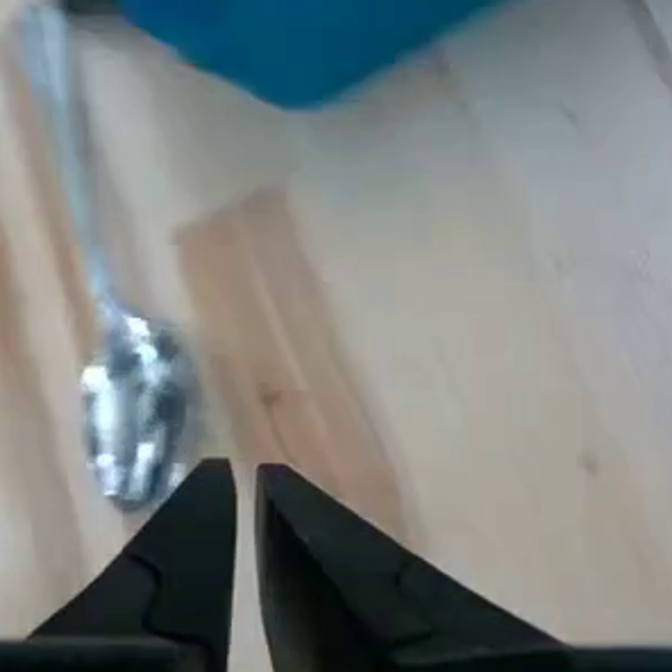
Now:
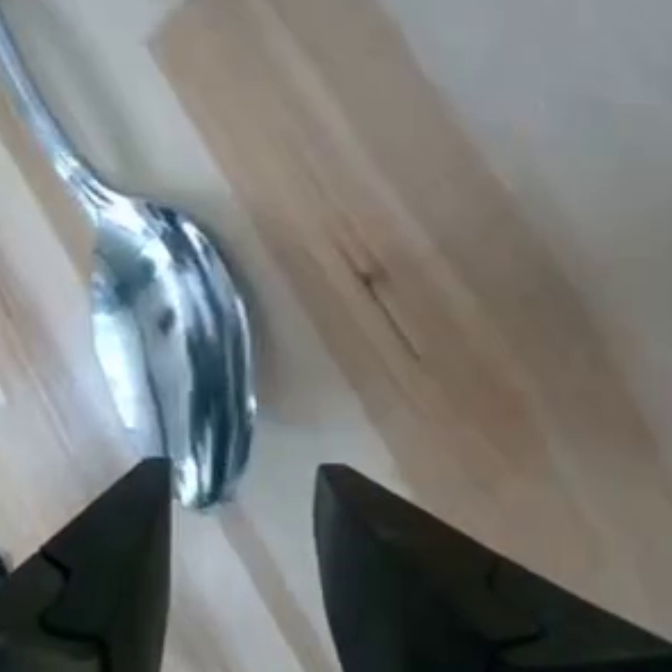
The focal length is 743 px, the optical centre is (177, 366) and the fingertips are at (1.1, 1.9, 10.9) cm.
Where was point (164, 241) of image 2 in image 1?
[153, 345]
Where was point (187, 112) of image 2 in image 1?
[185, 278]
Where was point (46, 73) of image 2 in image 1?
[104, 226]
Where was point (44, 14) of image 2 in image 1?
[111, 194]
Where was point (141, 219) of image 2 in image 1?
[140, 329]
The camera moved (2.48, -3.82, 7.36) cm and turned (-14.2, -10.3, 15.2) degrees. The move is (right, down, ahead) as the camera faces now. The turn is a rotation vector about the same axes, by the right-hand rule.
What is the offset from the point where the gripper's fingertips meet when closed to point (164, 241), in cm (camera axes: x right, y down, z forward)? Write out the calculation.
Same point in image 1: (153, 345)
Lens distortion: small
Corrected for the turn = (153, 345) rotated by (14.2, 10.3, -15.2) degrees = (258, 145)
Shift in y = 145 - 241 = -96 px
Pixels from centre = 145 - 366 = -221 px
Depth = (focal length · move down - pixels from centre · move ahead) / shift = (743 · (-3.82) - (-221) · 7.36) / (-96) = (-2838.26 - (-1626.56)) / (-96) = -1211.7 / (-96) = 12.6 cm
Right of the camera = (x - centre x) · depth / focal length = (164 - 177) · 12.6 / 743 = -0.2 cm
Down from the camera = (y - centre y) · depth / focal length = (241 - 366) · 12.6 / 743 = -2.1 cm
Offset = (right, down, depth) - fingertips = (-0.2, -2.1, 12.6) - (1.1, 1.9, 10.9) = (-1.3, -4.0, 1.7) cm
Would closing now pinch that exact spot? no
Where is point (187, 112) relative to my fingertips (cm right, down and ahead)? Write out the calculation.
Same point in image 1: (185, 278)
Lens distortion: small
Corrected for the turn = (185, 278) rotated by (14.2, 10.3, -15.2) degrees = (273, 63)
Shift in x = 273 - 187 = 86 px
Pixels from centre = 273 - 177 = 96 px
Depth = (focal length · move right - pixels from centre · move ahead) / shift = (743 · 2.48 - 96 · 7.36) / 86 = (1842.64 - 706.56) / 86 = 1136.08 / 86 = 13.2 cm
Right of the camera = (x - centre x) · depth / focal length = (187 - 177) · 13.2 / 743 = 0.2 cm
Down from the camera = (y - centre y) · depth / focal length = (112 - 366) · 13.2 / 743 = -4.5 cm
Offset = (right, down, depth) - fingertips = (0.2, -4.5, 13.2) - (1.1, 1.9, 10.9) = (-0.9, -6.4, 2.3) cm
Would closing now pinch that exact spot? no
